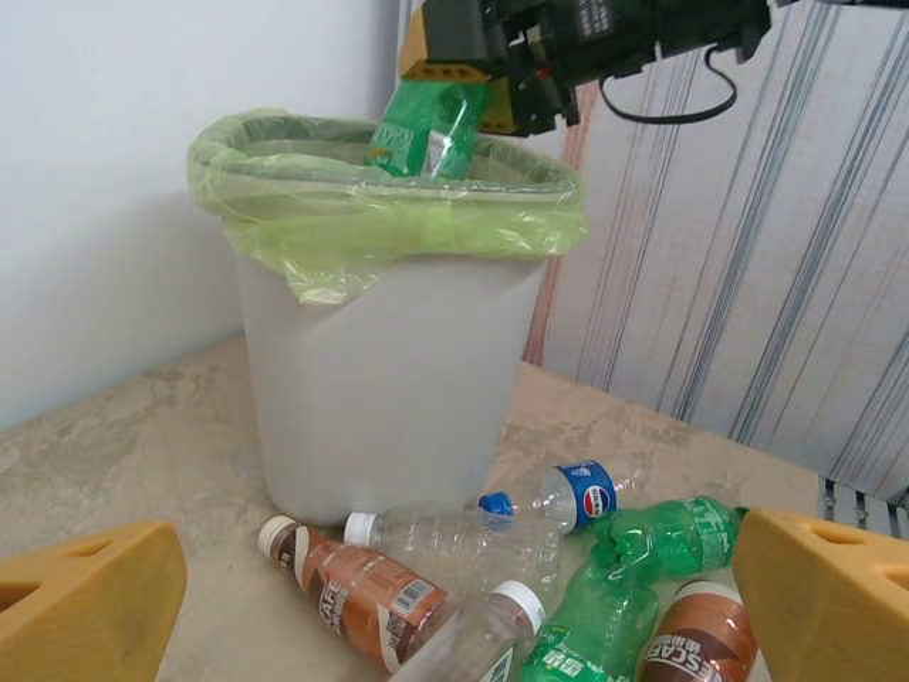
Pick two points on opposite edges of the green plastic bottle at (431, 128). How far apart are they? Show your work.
Physical span ≈ 6.4 cm
Endpoints: (382, 119), (476, 137)
Apparent span = √((476 - 382)² + (137 - 119)²) = 96 px
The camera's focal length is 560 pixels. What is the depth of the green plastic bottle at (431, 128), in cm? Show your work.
Depth = focal length · physical span / apparent span = 560 · 6.4 / 96 = 37.3 cm
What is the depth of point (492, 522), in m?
0.425
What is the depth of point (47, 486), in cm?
47.9
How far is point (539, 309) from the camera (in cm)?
81.1
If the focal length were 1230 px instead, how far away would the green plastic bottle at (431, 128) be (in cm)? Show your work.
Depth = focal length · physical span / apparent span = 1230 · 6.4 / 96 = 82.0 cm
